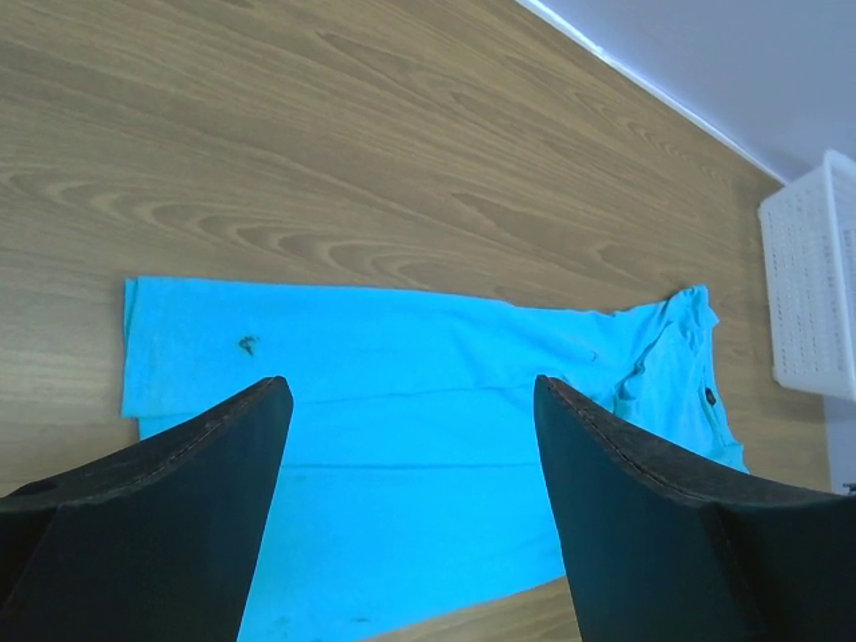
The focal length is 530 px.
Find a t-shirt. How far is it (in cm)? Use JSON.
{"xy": [428, 415], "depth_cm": 39.6}
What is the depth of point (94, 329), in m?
0.284
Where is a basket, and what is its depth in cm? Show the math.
Location: (809, 294)
Edge pixels: (807, 173), (807, 391)
Apparent size = 391 - 173 = 218 px
Real size ≈ 29.3 cm
Distance = focal length * real size / apparent size = 530 * 29.3 / 218 = 71.2 cm
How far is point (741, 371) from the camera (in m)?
0.679
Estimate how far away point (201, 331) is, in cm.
31.3
